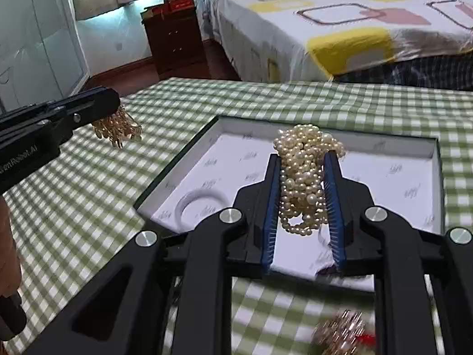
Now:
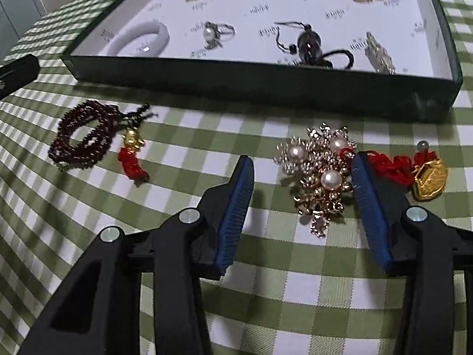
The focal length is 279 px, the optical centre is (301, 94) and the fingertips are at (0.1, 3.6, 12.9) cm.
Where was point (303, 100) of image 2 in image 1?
[333, 287]
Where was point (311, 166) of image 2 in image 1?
[334, 339]
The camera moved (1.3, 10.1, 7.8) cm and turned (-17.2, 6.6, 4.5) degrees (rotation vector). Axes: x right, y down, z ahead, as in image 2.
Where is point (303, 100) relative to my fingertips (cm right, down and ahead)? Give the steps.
Same point in image 1: (333, 287)
Lens distortion: too large to triangulate
Estimated depth ≈ 16.0 cm
Right of the camera = (x - centre x) · depth / focal length = (303 - 301) · 16.0 / 279 = 0.1 cm
Down from the camera = (y - centre y) · depth / focal length = (100 - 94) · 16.0 / 279 = 0.3 cm
From the fingertips = (right, down, depth) - fingertips = (0.1, 0.3, 16.0) - (0.1, 3.6, 12.9) = (0.0, -3.3, 3.1) cm
Between the fingers? no
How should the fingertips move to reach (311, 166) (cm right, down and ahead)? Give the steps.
Same point in image 1: (334, 339)
Lens distortion: too large to triangulate
Estimated depth ≈ 12.6 cm
Right of the camera ≈ 0.5 cm
Down from the camera ≈ 3.4 cm
From the fingertips = (right, down, depth) - fingertips = (0.5, 3.4, 12.6) - (0.1, 3.6, 12.9) = (0.4, -0.2, -0.3) cm
Between the fingers? yes
